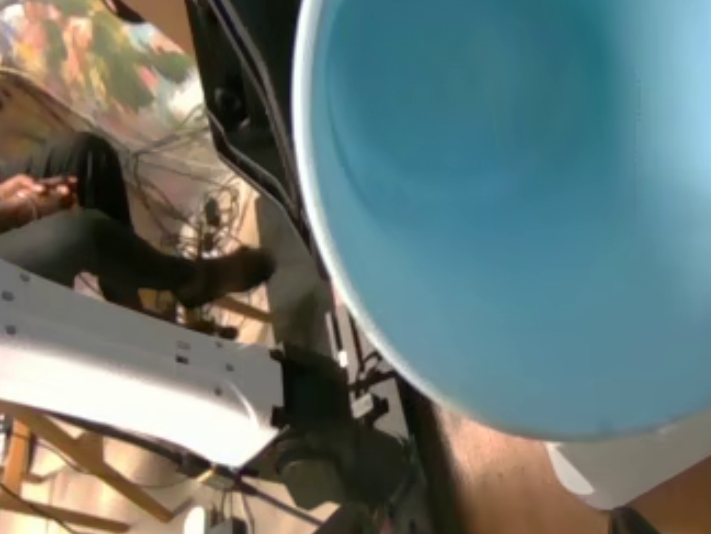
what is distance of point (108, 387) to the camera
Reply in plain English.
Somewhere near 0.410 m.
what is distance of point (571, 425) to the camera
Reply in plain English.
Somewhere near 0.092 m.
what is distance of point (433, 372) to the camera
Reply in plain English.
Somewhere near 0.088 m.
